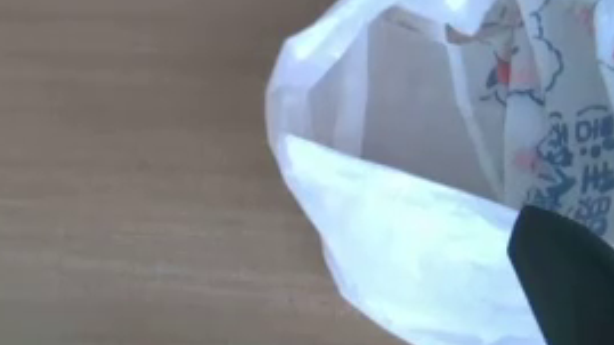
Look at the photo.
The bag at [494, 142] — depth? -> 23.3 inches
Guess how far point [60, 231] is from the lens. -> 18.8 inches
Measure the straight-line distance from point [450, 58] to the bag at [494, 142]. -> 3.1 inches
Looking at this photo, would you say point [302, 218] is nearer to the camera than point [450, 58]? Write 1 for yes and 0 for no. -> 1
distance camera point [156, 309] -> 17.9 inches
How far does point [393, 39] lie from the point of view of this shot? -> 24.3 inches
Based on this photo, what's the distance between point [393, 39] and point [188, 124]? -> 6.8 inches
